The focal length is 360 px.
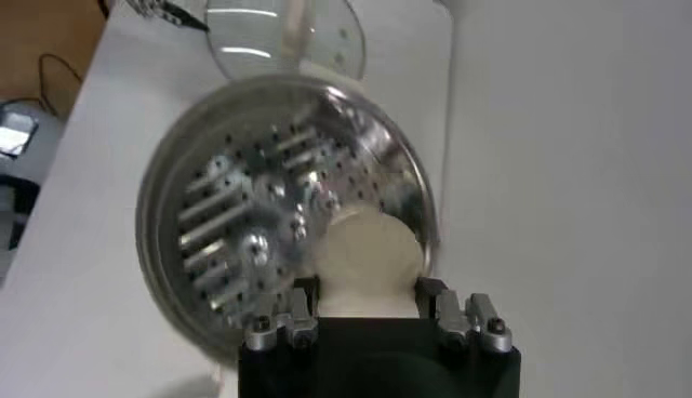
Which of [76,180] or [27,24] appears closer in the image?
[76,180]

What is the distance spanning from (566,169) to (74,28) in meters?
1.362

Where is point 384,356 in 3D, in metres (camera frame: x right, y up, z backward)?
(0.013, -0.061, -0.139)

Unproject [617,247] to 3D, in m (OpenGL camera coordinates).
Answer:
(0.260, -0.045, -0.340)

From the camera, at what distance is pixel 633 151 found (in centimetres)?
34.7

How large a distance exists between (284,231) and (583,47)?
1.406 ft

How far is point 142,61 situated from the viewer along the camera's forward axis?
53.5 cm

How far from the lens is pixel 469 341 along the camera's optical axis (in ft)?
0.491

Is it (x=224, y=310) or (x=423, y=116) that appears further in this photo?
(x=423, y=116)

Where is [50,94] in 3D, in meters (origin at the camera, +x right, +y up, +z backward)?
(-0.862, 0.304, -1.010)

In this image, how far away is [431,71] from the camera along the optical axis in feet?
2.331

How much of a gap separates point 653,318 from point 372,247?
26.2 cm

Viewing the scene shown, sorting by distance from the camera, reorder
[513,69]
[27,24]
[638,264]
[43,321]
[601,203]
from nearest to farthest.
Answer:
[638,264]
[601,203]
[43,321]
[513,69]
[27,24]

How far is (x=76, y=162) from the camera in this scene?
479 millimetres

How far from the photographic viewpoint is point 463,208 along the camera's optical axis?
1.942 ft

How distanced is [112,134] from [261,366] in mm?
503

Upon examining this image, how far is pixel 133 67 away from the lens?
53.0cm

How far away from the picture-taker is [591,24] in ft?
1.410

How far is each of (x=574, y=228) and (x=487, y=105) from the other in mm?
282

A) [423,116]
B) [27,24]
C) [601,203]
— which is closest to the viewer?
[601,203]

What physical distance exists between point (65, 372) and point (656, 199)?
2.190ft

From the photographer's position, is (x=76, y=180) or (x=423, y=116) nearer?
(x=76, y=180)

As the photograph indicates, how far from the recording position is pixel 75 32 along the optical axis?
1.066 m
